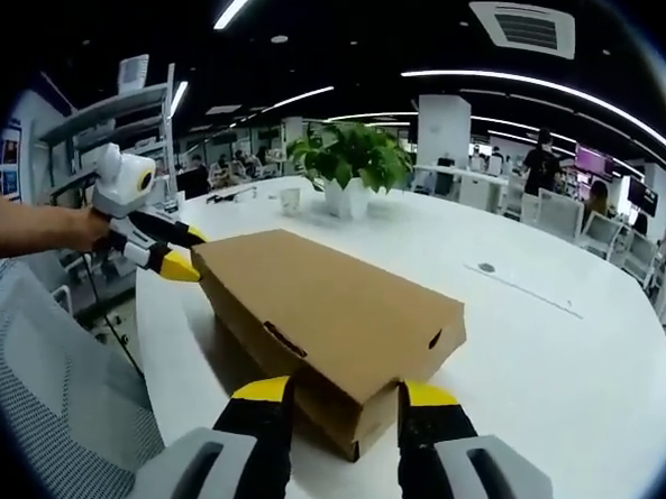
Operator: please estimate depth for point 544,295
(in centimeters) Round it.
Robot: about 33cm
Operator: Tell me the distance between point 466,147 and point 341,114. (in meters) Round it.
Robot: about 3.26m
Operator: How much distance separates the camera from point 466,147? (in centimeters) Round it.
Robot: about 451cm
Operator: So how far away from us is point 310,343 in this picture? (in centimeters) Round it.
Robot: about 12cm
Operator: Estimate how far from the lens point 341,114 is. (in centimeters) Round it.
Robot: about 563cm
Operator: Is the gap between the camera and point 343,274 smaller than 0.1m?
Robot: no
